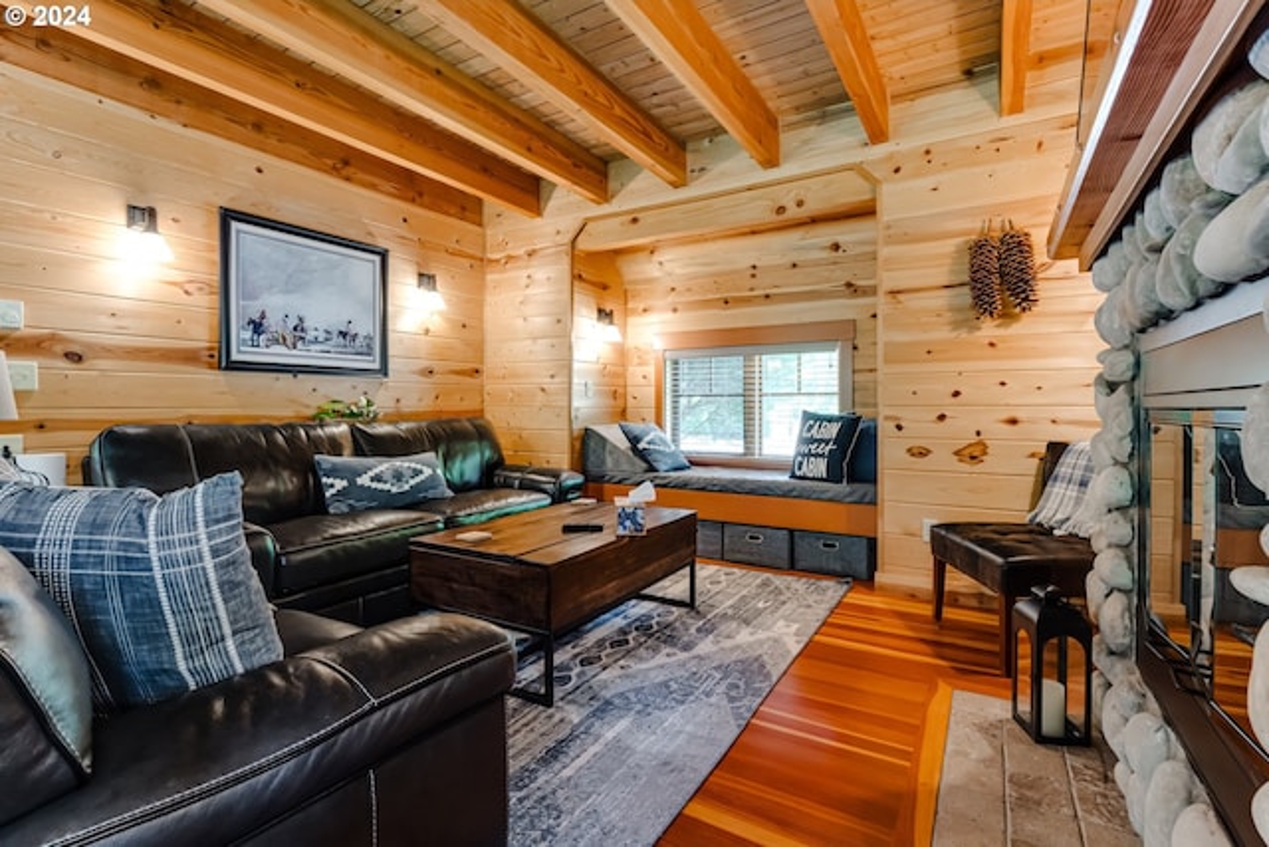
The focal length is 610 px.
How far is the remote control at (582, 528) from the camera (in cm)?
249.4
